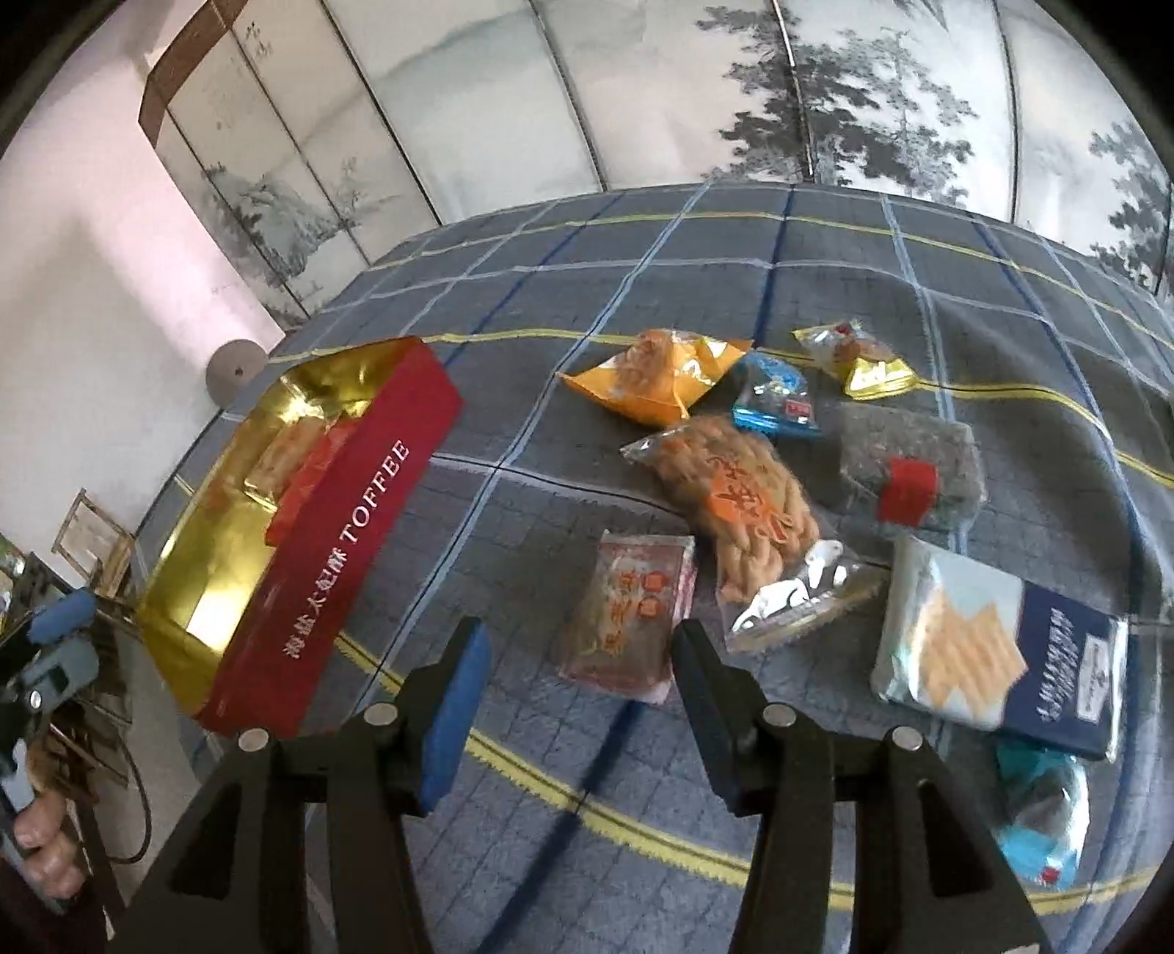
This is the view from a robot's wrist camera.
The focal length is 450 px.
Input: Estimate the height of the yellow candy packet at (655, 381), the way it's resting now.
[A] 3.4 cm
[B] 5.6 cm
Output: A
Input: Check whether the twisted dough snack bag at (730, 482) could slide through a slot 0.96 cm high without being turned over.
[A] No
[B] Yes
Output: A
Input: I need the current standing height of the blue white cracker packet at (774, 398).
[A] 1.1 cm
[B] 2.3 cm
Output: B
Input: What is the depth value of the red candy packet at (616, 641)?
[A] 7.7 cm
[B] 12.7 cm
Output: B
